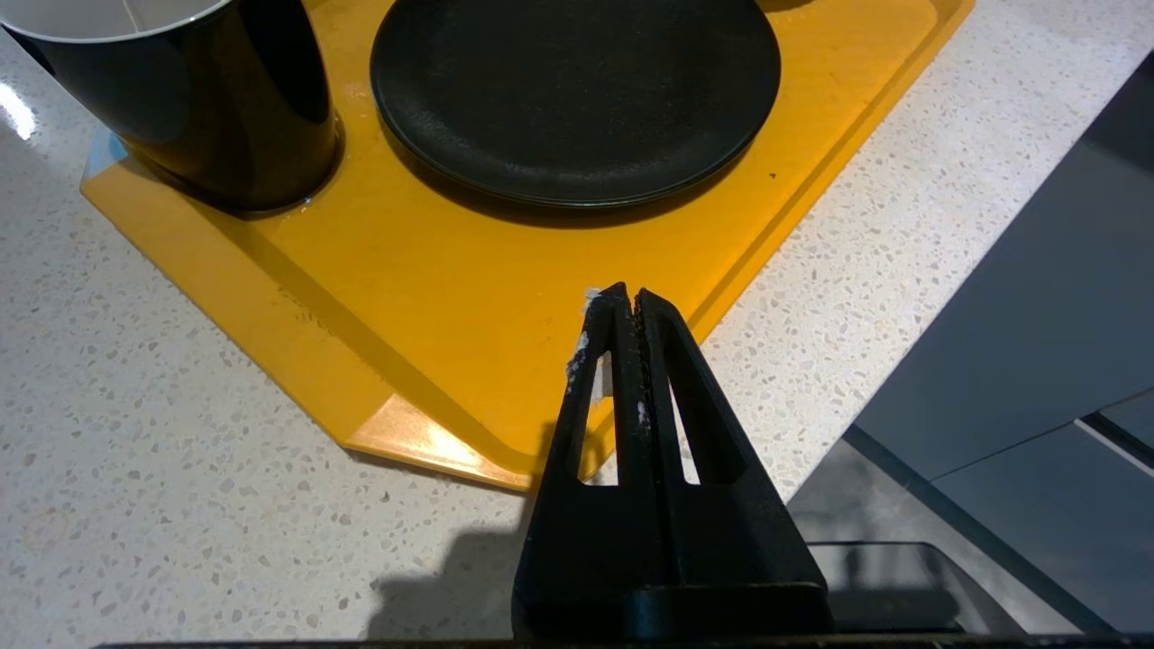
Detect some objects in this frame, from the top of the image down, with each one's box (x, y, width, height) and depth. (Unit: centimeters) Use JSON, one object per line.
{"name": "black mug", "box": [0, 0, 339, 211], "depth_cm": 21.2}
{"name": "yellow tray", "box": [82, 0, 891, 489], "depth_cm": 24.9}
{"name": "black plate", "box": [371, 0, 410, 206], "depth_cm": 29.3}

